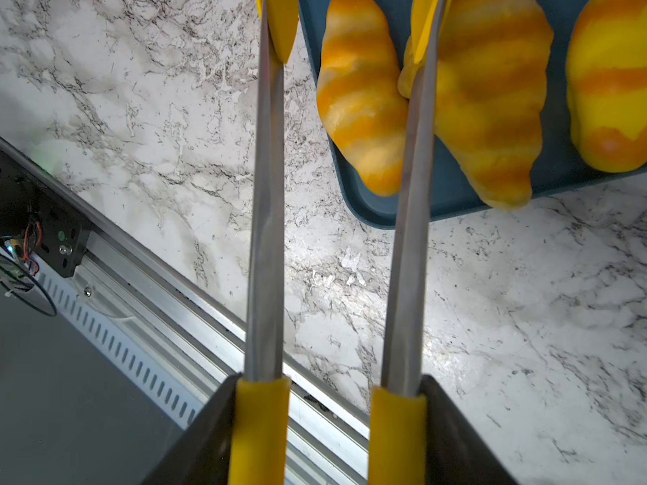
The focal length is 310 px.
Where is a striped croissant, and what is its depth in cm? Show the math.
Pixel: (361, 106)
Endpoints: (317, 93), (398, 93)
Size in the image = 398 - 317 = 81 px
Actual size ≈ 5.3 cm
Distance = focal length × actual size / size in the image = 310 × 5.3 / 81 = 20.3 cm
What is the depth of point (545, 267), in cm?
20.4
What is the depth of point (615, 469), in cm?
19.8
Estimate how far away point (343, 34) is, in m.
0.20
